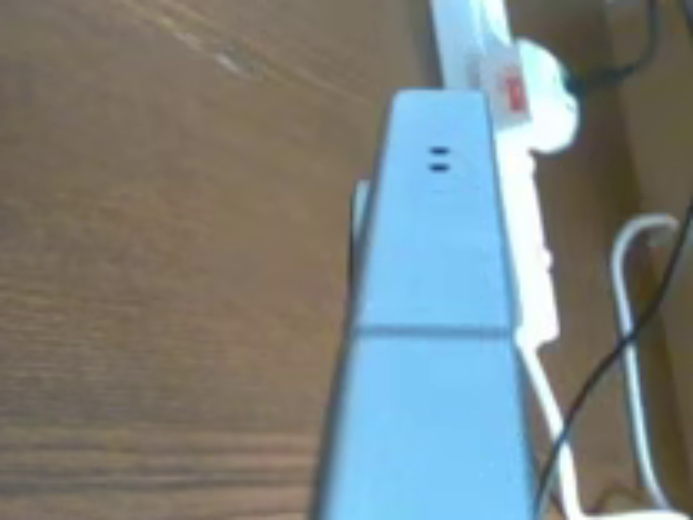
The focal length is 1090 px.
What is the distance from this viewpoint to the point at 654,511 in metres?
0.689

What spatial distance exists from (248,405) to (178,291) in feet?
0.153

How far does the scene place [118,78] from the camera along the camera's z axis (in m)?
0.343

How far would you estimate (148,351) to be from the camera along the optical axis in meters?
0.322

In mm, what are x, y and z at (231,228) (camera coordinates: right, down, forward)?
(-38, -10, 375)

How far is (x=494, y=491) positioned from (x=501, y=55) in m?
0.504

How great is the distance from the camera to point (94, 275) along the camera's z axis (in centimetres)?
31.1

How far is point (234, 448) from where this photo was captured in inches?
13.63

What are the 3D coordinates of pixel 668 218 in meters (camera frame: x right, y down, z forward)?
(0.272, -0.035, 0.902)

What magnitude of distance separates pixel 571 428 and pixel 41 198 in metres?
0.422

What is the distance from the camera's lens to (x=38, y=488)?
0.893 feet

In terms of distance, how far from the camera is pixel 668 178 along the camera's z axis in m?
0.955

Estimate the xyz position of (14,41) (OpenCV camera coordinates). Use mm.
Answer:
(-89, -58, 307)

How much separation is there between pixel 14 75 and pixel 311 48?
17.8cm

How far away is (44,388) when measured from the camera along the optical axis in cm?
28.3

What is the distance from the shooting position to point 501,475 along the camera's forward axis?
79 mm

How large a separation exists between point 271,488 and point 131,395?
0.071 meters
